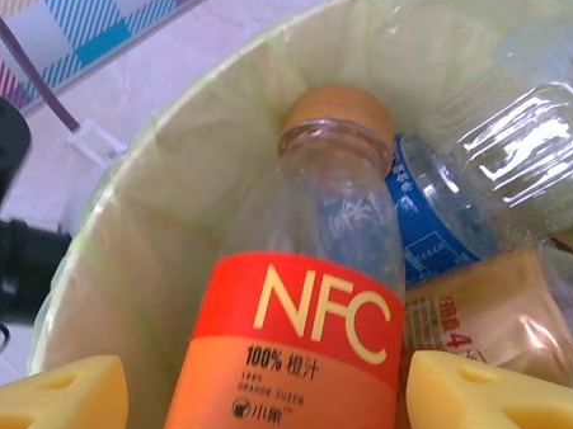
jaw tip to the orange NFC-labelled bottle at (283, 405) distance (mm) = 14
